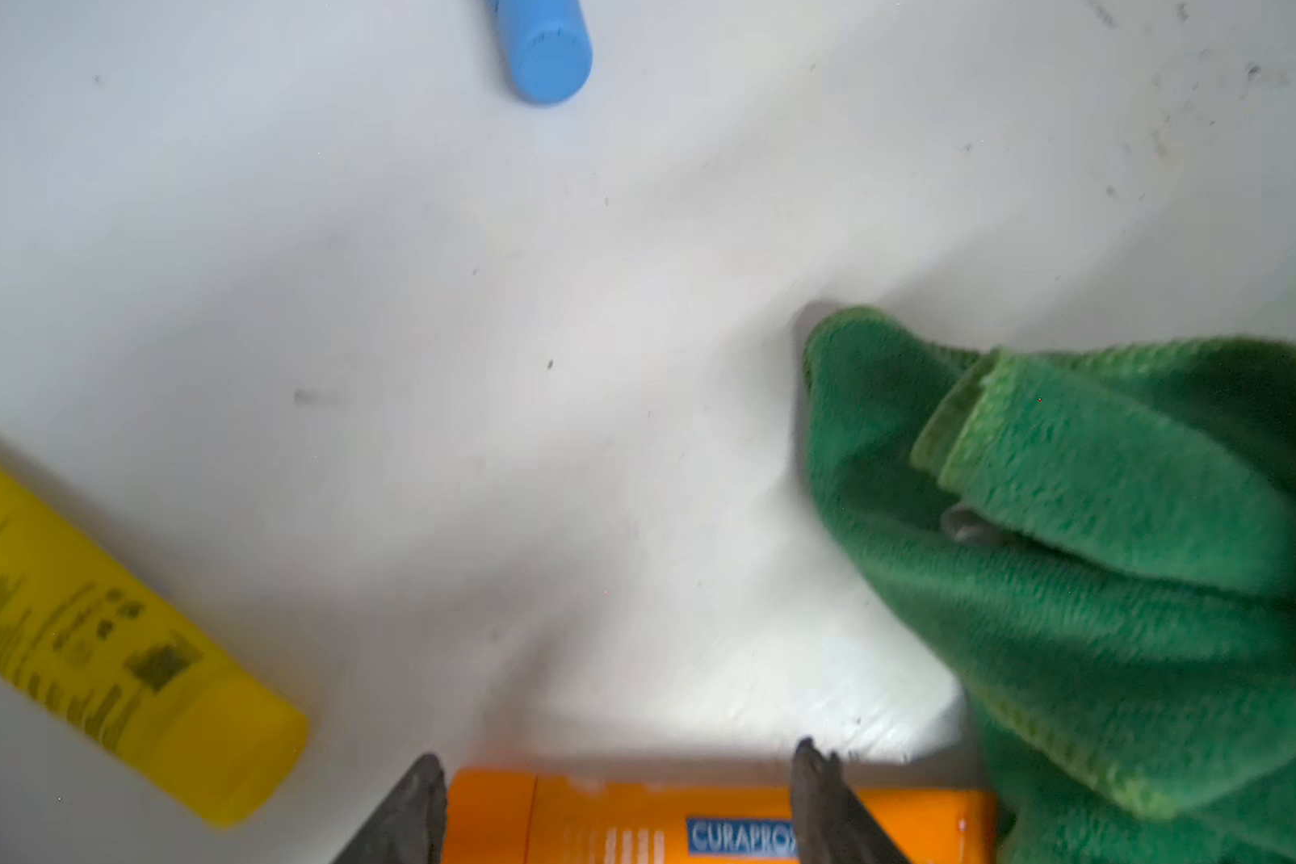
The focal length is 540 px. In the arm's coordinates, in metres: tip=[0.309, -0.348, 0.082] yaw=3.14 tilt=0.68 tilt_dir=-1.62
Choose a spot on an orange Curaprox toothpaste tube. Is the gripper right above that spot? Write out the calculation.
Orange Curaprox toothpaste tube: at (688, 857)
Where the gripper would land: (604, 699)
Gap right in the picture ≈ 0.022 m
Gap up in the picture ≈ -0.036 m
Picture right, in the arm's axes = (cos(yaw), sin(yaw)) = (cos(3.14), sin(3.14)) = (-1.000, 0.002)
Picture up, in the arm's axes = (-sin(yaw), cos(yaw)) = (-0.002, -1.000)
Move = gap right × picture right + gap up × picture up = 0.022 × (-1.000, 0.002) + (-0.036) × (-0.002, -1.000) = (-0.022, 0.036) m
Goal = tip + move = (0.309, -0.348) + (-0.022, 0.036) = (0.287, -0.312) m
Distance to move = √((-0.022)² + 0.036²) = 0.042 m
Lined up (within 0.02 m)? 0.042 ≥ 0.02, so no
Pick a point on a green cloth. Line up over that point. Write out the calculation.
Green cloth: at (1161, 639)
Where the gripper would land: (604, 699)
Gap right in the picture ≈ 0.106 m
Gap up in the picture ≈ 0.021 m
Picture right, in the arm's axes = (cos(yaw), sin(yaw)) = (cos(3.14), sin(3.14)) = (-1.000, 0.002)
Picture up, in the arm's axes = (-sin(yaw), cos(yaw)) = (-0.002, -1.000)
Move = gap right × picture right + gap up × picture up = 0.106 × (-1.000, 0.002) + 0.021 × (-0.002, -1.000) = (-0.106, -0.021) m
Goal = tip + move = (0.309, -0.348) + (-0.106, -0.021) = (0.203, -0.369) m
Distance to move = √((-0.106)² + (-0.021)²) = 0.108 m
Lined up before moving (within 0.02 m)? 0.108 ≥ 0.02, so no
